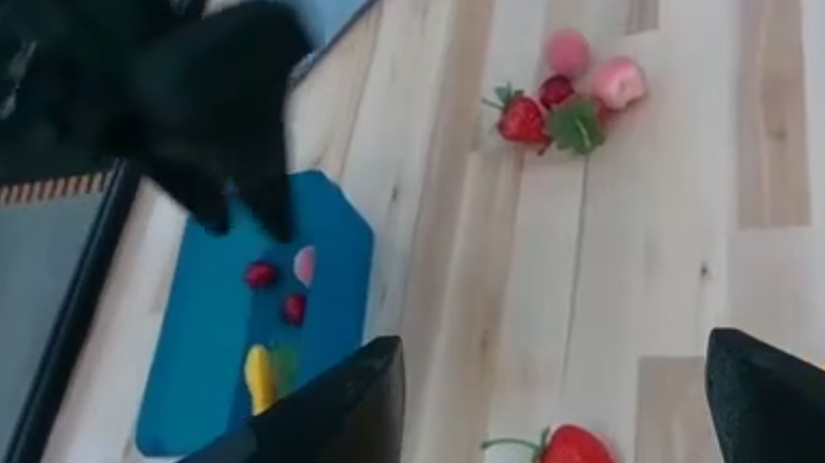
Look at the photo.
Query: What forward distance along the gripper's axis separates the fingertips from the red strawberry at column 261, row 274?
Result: 38.5 centimeters or so.
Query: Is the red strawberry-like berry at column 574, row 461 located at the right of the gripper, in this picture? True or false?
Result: true
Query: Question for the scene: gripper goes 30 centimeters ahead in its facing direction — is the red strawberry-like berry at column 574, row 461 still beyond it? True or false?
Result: false
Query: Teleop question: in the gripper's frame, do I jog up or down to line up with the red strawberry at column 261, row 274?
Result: Shift down.
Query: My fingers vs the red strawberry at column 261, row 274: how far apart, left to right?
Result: 18.1 centimeters left, more or less.
